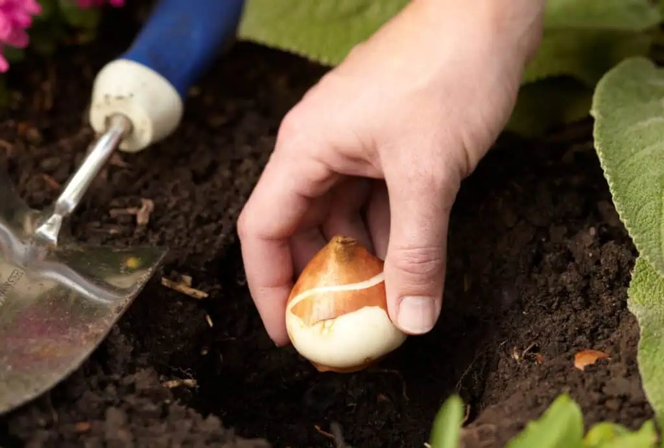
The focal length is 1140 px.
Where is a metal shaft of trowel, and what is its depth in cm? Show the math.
Position in the image: (84, 177)
Edges: (42, 238), (124, 116)
Span in the image = sqrt((124 - 42)^2 + (238 - 116)^2) = 147 px
Physical span ≈ 5.9 cm
Depth = focal length * physical span / span in the image = 1140 * 5.9 / 147 = 45.8 cm
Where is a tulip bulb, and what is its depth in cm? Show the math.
Position in the image: (341, 309)
Edges: (338, 236), (345, 371)
Span in the image = sqrt((345 - 338)^2 + (371 - 236)^2) = 135 px
Physical span ≈ 4.7 cm
Depth = focal length * physical span / span in the image = 1140 * 4.7 / 135 = 39.7 cm
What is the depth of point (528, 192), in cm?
46.3
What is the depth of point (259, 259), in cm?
43.0
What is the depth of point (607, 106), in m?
0.419
